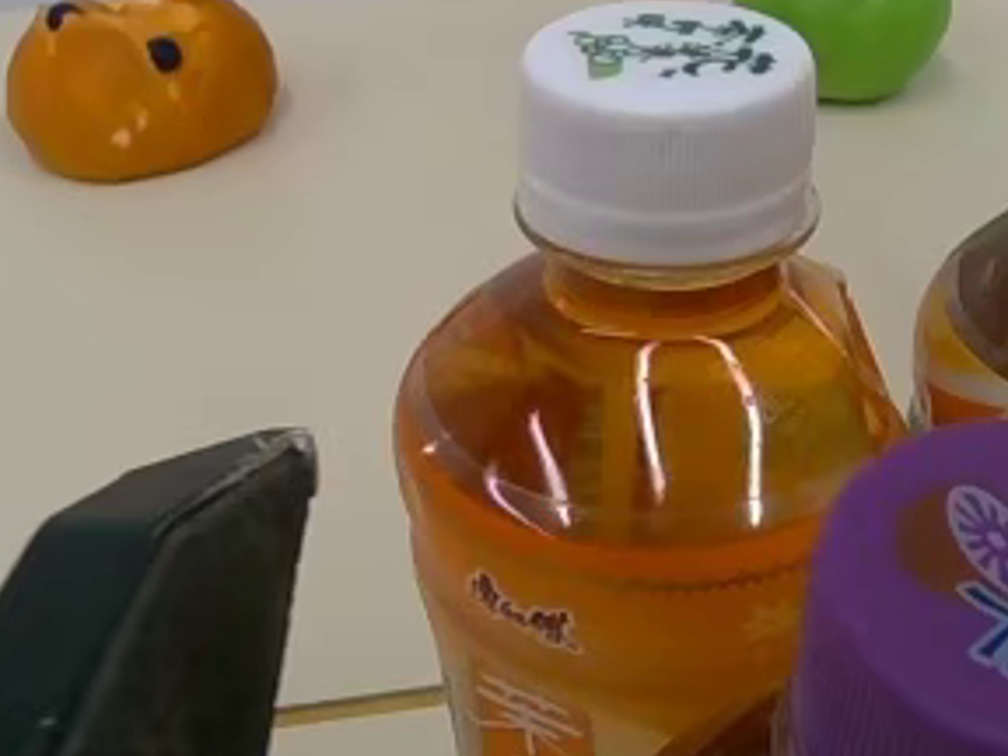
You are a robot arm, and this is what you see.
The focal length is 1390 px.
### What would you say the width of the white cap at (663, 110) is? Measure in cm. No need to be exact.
3 cm

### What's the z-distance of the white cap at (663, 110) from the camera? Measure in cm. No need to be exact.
13 cm

